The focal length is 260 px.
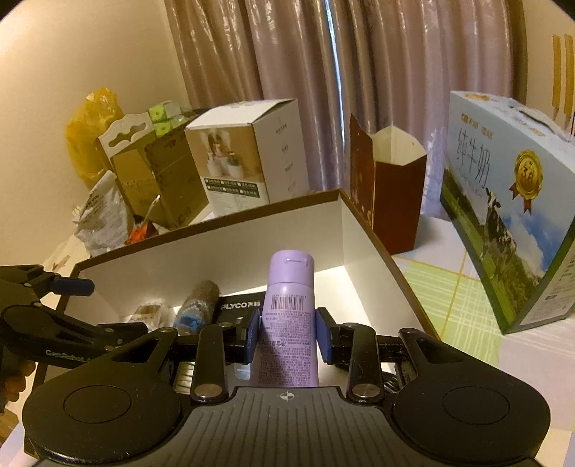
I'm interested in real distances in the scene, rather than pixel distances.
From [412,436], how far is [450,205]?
0.429 m

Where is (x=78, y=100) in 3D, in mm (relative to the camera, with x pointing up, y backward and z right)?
(814, -968, -1145)

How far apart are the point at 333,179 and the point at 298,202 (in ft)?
3.892

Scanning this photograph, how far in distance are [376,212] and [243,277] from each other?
0.178m

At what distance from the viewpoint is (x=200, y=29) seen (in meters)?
1.144

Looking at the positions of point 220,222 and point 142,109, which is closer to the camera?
point 220,222

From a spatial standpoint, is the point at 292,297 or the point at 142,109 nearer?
the point at 292,297

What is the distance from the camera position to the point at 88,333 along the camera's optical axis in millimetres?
140

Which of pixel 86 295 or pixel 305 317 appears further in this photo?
pixel 86 295

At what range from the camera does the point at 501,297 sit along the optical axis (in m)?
0.235

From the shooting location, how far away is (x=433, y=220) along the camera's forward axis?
39.0 centimetres

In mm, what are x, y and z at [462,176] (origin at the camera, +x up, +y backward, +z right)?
(103, -317, 251)

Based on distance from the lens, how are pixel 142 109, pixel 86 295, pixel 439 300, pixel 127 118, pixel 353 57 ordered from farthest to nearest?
1. pixel 142 109
2. pixel 127 118
3. pixel 353 57
4. pixel 439 300
5. pixel 86 295

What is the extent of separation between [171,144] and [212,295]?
91.6cm

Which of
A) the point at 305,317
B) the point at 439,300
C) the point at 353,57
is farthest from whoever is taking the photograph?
the point at 353,57

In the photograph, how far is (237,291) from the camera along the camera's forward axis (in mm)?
345

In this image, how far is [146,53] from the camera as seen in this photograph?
119.1 cm

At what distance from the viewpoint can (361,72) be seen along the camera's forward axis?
93.6 cm

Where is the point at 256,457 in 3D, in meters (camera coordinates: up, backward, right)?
(-0.038, -0.038, -0.005)

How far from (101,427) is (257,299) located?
244 millimetres

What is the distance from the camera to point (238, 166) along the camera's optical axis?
36.7 centimetres

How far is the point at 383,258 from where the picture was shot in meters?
0.208

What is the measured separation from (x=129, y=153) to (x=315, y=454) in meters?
1.111
